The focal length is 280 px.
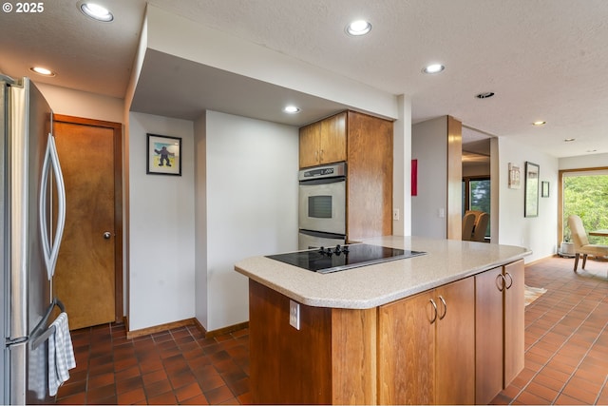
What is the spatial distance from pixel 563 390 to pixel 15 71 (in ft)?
15.1

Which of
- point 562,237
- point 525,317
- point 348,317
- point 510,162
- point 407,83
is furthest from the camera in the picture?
point 562,237

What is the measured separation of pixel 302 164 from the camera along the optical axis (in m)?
3.15

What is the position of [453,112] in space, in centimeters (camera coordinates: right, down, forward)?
(172, -104, 327)

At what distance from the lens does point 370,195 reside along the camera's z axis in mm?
2723

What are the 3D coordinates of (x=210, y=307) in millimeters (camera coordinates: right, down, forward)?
(-856, 956, 2594)

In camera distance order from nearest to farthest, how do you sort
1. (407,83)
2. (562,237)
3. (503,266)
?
(503,266) < (407,83) < (562,237)

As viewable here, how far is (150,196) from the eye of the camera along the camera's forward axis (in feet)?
8.68

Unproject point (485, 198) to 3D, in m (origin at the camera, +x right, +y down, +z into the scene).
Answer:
(4.58, -0.12, 7.14)

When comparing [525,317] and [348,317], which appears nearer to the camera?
[348,317]

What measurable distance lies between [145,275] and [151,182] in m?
0.86

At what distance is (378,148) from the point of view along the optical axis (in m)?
2.79

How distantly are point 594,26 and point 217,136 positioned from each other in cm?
272

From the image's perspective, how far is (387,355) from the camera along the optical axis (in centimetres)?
114

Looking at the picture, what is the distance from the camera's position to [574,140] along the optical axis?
4.72m

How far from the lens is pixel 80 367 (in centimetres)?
210

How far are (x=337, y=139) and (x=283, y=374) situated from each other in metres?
1.98

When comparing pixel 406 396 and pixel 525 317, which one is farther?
pixel 525 317

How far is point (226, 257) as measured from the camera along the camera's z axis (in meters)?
2.69

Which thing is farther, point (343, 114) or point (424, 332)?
point (343, 114)

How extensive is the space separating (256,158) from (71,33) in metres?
1.59

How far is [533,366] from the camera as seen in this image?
7.00 feet

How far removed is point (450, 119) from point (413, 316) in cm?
293
